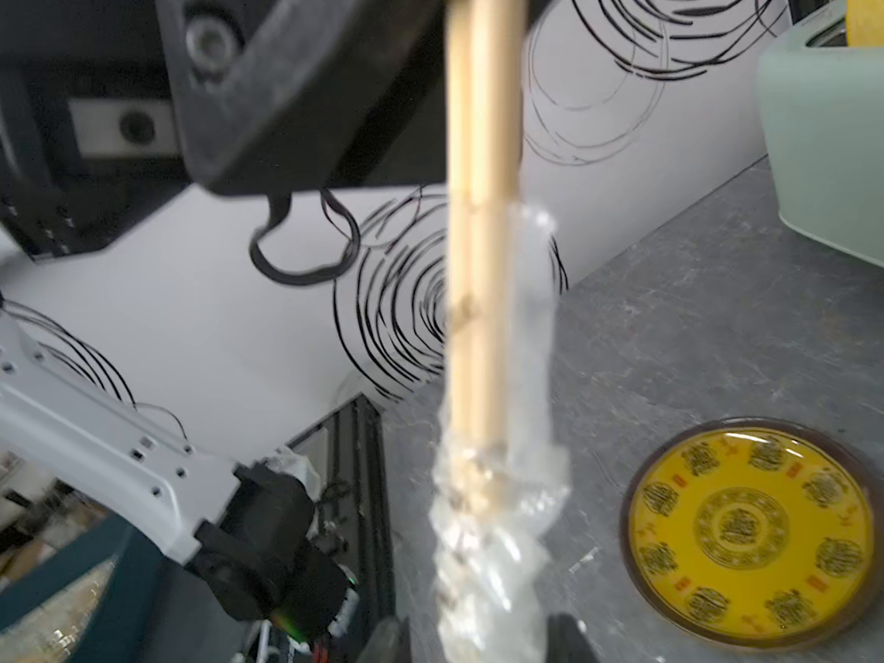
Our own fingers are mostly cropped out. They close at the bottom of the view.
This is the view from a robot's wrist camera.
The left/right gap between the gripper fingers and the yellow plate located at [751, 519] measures 17.3 centimetres right.
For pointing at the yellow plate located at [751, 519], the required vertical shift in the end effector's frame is down.
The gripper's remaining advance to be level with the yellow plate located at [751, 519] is 18.9 centimetres.
